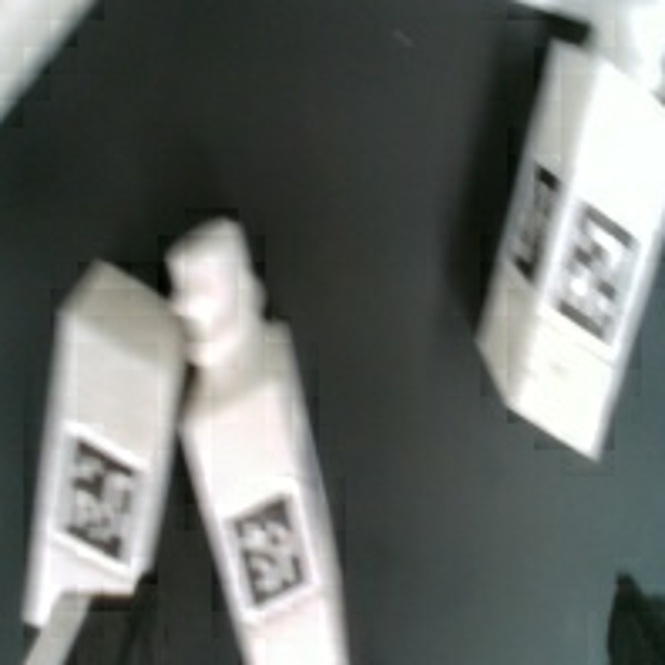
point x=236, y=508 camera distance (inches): 6.7
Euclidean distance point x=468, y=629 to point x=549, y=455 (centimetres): 5.3
